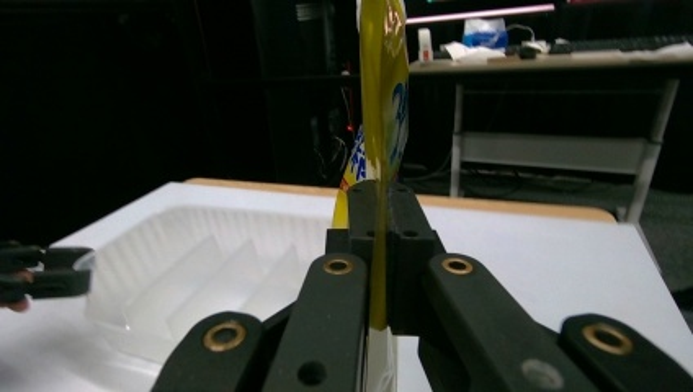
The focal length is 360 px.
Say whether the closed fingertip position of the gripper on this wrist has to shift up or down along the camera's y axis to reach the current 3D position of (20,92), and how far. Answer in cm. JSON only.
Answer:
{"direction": "up", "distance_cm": 29.1}

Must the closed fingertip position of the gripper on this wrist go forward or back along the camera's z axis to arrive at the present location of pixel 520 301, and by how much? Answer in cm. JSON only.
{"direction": "forward", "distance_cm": 23.9}

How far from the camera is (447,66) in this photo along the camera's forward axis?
1180 millimetres

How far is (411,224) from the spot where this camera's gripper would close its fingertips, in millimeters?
29

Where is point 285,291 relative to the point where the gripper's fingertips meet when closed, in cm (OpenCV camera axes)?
(-7.0, 9.0, 24.4)

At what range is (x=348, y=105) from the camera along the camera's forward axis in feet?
6.876

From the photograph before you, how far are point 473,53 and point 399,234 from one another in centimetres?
138.3

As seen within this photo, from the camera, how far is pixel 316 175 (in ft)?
6.172

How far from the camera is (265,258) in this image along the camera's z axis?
0.393 m

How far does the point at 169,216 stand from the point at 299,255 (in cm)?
16.4

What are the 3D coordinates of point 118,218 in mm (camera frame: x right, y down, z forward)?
(-386, 38, 600)

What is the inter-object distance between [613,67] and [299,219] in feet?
3.479

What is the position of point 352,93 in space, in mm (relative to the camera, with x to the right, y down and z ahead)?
(37, -588, 2053)

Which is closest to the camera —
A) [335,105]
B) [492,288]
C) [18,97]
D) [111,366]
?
[492,288]

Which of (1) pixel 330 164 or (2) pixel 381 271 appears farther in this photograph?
(1) pixel 330 164

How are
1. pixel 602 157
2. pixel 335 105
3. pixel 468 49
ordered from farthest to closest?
pixel 335 105 > pixel 602 157 > pixel 468 49

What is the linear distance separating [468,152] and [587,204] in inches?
25.49

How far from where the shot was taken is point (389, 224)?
8.6cm

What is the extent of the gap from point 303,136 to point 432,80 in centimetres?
76.3

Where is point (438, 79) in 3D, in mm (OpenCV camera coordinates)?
(293, -367, 1118)

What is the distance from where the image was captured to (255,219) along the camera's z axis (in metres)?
0.385

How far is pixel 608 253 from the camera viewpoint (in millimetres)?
401

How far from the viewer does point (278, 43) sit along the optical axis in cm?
151.6

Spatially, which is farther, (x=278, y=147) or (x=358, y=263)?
(x=278, y=147)

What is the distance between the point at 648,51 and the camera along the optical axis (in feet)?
3.450

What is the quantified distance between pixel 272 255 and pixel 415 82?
0.924m

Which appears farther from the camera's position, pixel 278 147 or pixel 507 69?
pixel 278 147
